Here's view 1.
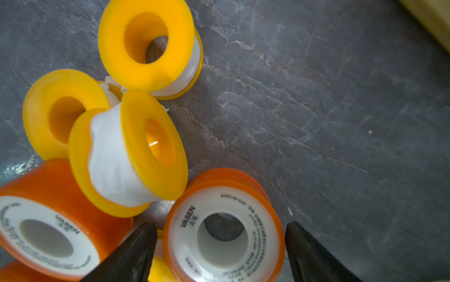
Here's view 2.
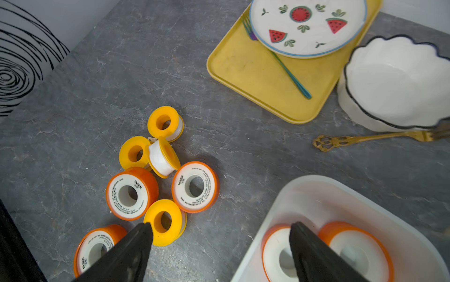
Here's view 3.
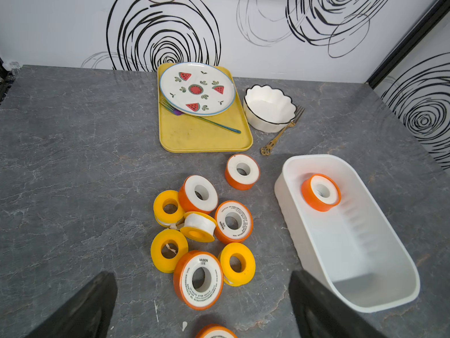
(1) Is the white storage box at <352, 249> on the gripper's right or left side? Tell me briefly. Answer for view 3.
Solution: Looks like right.
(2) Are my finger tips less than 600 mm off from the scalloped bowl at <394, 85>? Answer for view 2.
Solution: yes
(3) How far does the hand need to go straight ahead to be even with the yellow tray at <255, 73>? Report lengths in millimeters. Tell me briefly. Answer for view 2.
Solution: 259 mm or so.
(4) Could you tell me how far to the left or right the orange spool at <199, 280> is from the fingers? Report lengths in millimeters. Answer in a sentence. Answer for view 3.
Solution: That's 4 mm left.
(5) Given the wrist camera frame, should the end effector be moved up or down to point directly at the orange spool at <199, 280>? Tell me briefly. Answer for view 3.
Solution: Down in the wrist-cam view.
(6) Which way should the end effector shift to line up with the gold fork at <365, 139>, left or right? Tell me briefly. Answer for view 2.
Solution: right
